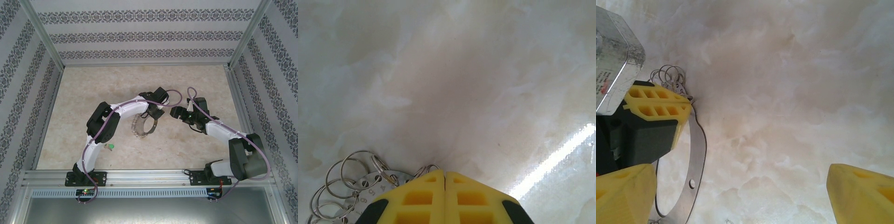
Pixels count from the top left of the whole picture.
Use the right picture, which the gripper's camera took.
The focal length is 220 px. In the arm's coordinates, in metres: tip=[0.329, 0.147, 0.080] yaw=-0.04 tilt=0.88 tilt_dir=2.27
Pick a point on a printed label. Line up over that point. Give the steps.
Printed label: at (601, 85)
Going straight down, the gripper lands at: (807, 156)
Gap right in the picture ≈ -0.055 m
Gap up in the picture ≈ 0.040 m
Picture right, in the arm's axes = (cos(yaw), sin(yaw)) = (cos(-0.04), sin(-0.04)) = (0.999, -0.040)
Picture up, in the arm's axes = (-sin(yaw), cos(yaw)) = (0.040, 0.999)
Move = gap right × picture right + gap up × picture up = -0.055 × (0.999, -0.040) + 0.040 × (0.040, 0.999) = (-0.053, 0.042) m
Target = tip + move = (0.329, 0.147) + (-0.053, 0.042) = (0.276, 0.189) m
Length of the move = √((-0.053)² + 0.042²) = 0.068 m
Already lined up (within 0.02 m)? 0.068 ≥ 0.02, so no
